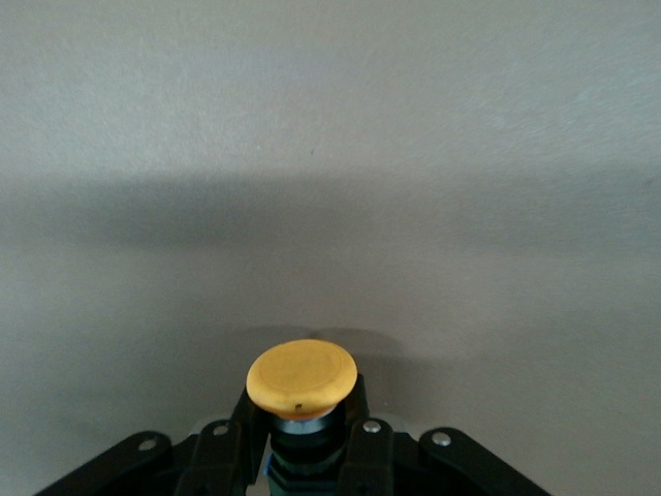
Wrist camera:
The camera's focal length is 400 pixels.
- required jaw opening for the round orange cap at x=303, y=377: 3.8 centimeters.
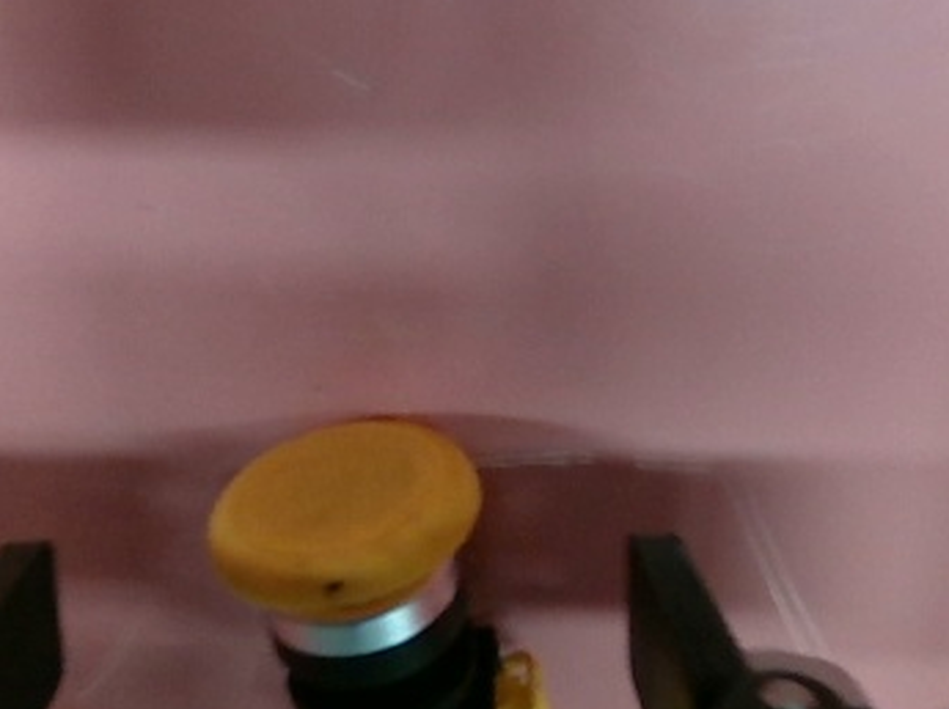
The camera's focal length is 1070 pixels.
- required jaw opening for the button at x=345, y=518: 4.0 centimeters.
